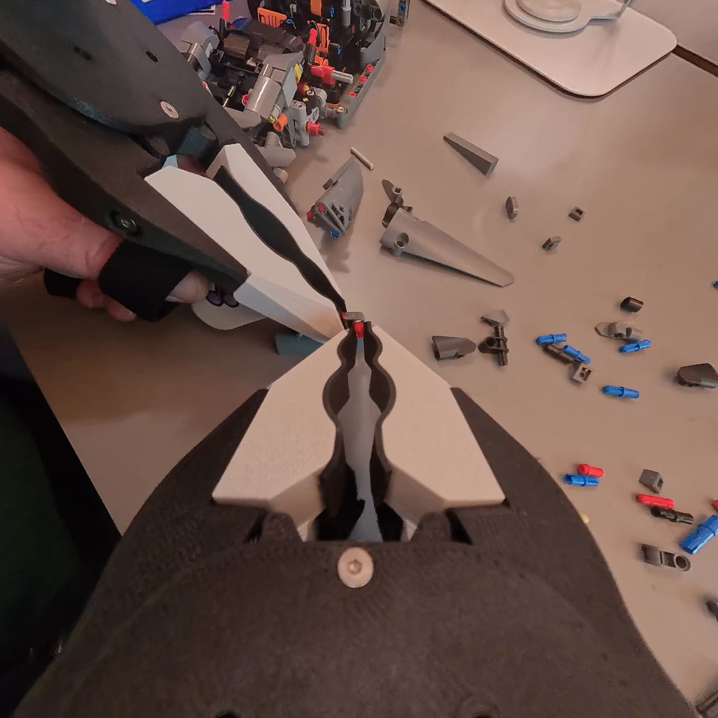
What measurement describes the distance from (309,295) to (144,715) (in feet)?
0.395

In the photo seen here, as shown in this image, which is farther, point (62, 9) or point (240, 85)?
point (240, 85)

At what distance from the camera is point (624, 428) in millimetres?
162

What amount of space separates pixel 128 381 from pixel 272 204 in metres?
0.118

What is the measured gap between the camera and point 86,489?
0.469 feet

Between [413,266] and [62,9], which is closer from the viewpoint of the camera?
[62,9]

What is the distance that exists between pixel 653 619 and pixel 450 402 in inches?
5.94

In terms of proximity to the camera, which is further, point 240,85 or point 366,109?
point 366,109

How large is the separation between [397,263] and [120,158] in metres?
0.142

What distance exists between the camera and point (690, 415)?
16.6 centimetres

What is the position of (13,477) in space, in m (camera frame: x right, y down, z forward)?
(-0.138, 0.048, 0.121)

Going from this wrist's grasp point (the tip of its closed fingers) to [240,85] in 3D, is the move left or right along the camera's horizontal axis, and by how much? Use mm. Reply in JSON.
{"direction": "left", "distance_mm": 77}

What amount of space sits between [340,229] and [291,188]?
0.069 m

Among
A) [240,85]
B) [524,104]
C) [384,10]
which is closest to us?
[240,85]

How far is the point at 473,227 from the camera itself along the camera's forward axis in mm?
207

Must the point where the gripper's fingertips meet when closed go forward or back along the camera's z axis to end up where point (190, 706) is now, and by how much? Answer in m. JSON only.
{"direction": "back", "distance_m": 0.116}

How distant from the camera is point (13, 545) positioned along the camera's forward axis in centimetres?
10.6

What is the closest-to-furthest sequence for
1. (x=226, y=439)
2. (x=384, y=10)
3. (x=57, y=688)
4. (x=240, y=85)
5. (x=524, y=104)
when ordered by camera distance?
(x=57, y=688)
(x=226, y=439)
(x=240, y=85)
(x=384, y=10)
(x=524, y=104)

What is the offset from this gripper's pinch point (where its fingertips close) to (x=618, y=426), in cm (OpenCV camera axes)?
(14.0, 5.1, 1.0)

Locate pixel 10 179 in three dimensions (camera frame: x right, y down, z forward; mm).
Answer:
(-107, -55, 93)

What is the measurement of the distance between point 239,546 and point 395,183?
236 mm

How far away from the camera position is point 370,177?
8.65 inches

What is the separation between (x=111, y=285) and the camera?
0.360 feet

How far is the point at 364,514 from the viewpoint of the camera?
142 millimetres

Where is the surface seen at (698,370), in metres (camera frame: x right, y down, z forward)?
(0.190, 0.007, 0.168)

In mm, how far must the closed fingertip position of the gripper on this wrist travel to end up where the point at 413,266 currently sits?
70

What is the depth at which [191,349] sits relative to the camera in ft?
0.548
